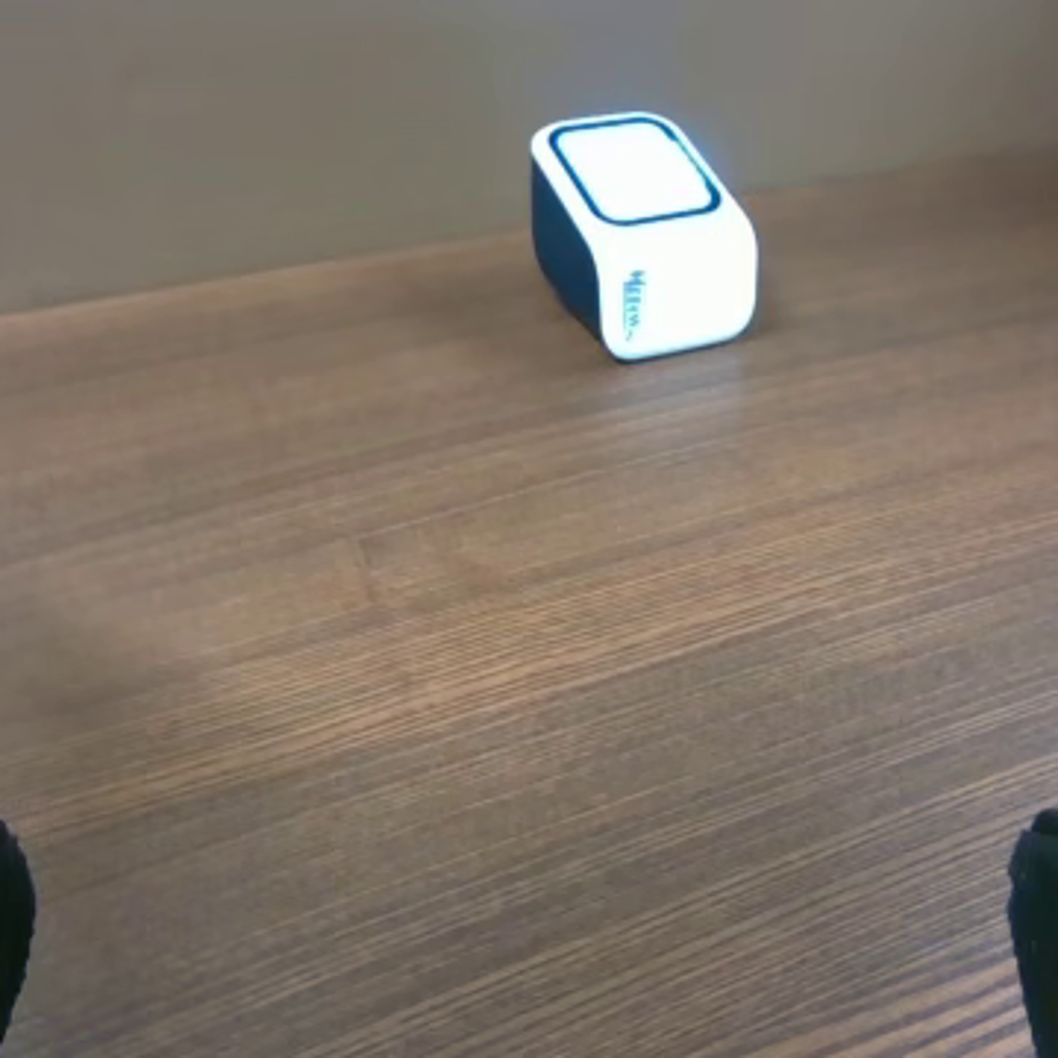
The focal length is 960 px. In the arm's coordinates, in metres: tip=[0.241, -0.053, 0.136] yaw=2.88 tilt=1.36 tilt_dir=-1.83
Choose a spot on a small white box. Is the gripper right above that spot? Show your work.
Small white box: at (645, 233)
Going straight down, the gripper lands: below the picture
Gap right in the picture ≈ 0.055 m
Gap up in the picture ≈ 0.399 m
Picture right, in the arm's axes = (cos(yaw), sin(yaw)) = (cos(2.88), sin(2.88)) = (-0.966, 0.259)
Picture up, in the arm's axes = (-sin(yaw), cos(yaw)) = (-0.259, -0.966)
Move = gap right × picture right + gap up × picture up = 0.055 × (-0.966, 0.259) + 0.399 × (-0.259, -0.966) = (-0.156, -0.371) m
Goal = tip + move = (0.241, -0.053) + (-0.156, -0.371) = (0.085, -0.424) m
Length of the move = √((-0.156)² + (-0.371)²) = 0.402 m
Lined up (within 0.02 m)? 0.402 ≥ 0.02, so no
